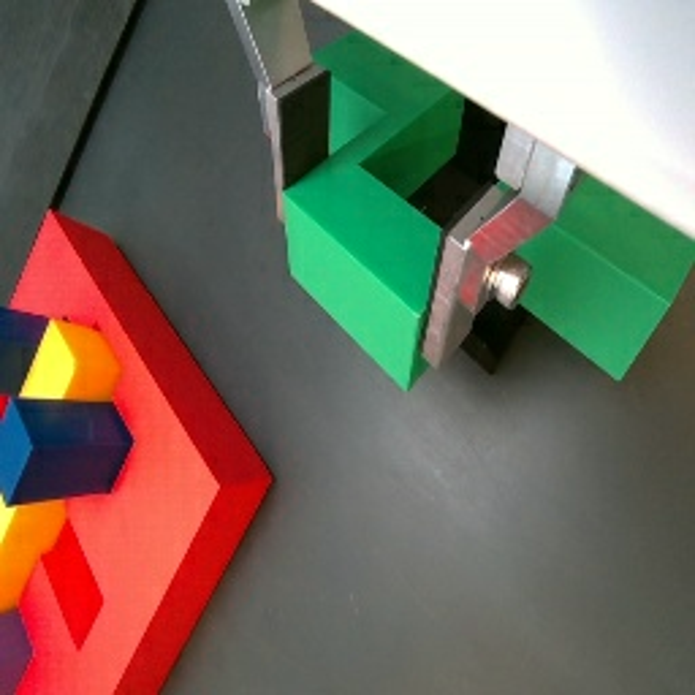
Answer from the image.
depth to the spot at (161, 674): 28 cm.
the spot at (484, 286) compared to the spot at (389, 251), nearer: The spot at (484, 286).
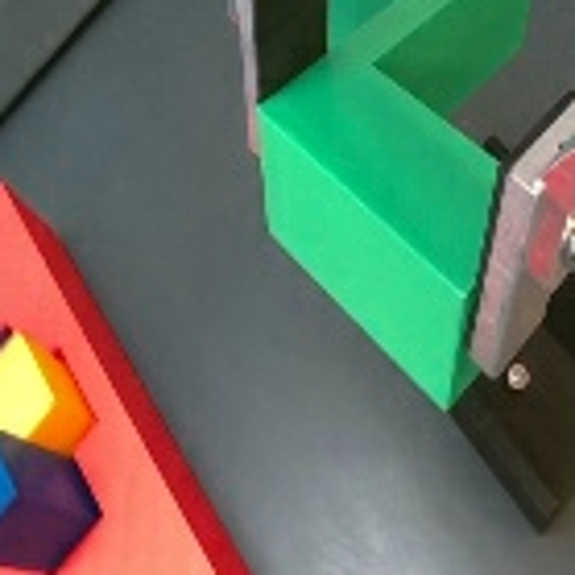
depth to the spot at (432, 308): 14 cm.
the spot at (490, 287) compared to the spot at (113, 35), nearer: The spot at (490, 287).
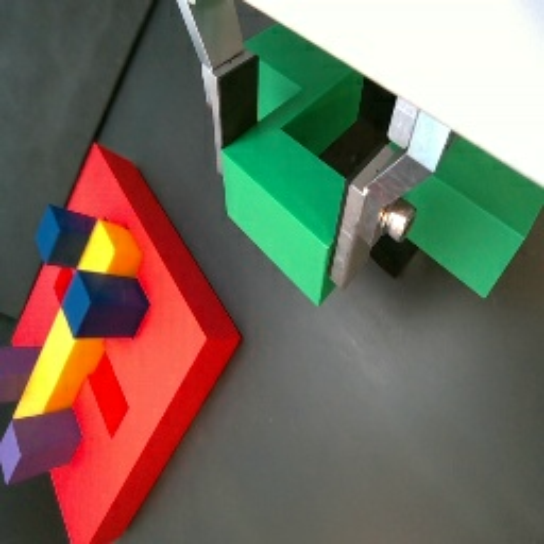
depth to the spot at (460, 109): 6 cm.
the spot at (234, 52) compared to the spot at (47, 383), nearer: The spot at (234, 52).
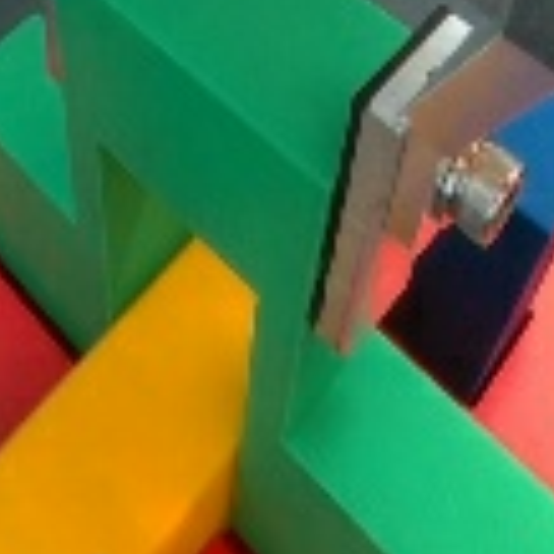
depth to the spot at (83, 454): 17 cm.
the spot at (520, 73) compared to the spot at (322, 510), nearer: The spot at (520, 73).
